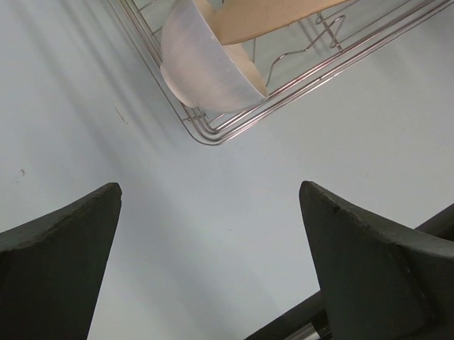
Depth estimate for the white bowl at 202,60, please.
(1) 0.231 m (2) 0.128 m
1
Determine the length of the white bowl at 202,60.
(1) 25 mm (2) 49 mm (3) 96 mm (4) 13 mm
3
